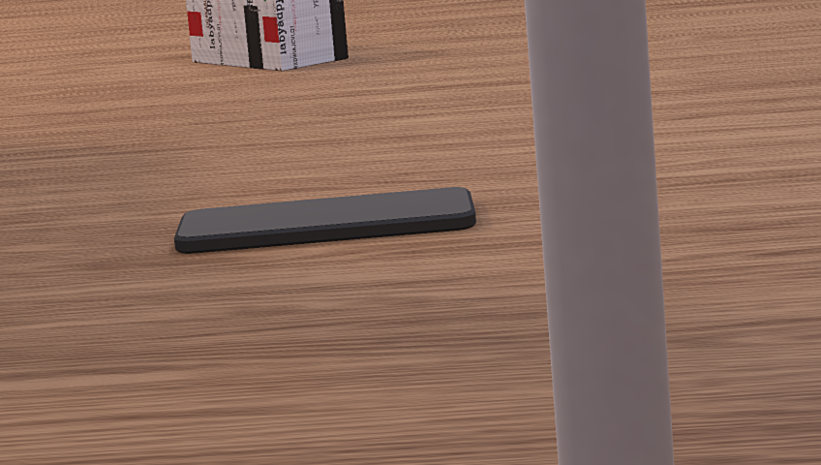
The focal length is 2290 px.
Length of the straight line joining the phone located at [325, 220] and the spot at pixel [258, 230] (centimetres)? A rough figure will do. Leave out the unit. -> 3
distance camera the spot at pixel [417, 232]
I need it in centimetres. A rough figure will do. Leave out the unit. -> 109
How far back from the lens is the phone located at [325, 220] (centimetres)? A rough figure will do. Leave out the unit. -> 110
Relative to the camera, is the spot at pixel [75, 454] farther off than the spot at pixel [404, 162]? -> no
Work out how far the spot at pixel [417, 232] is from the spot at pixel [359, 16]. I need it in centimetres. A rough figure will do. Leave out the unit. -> 91
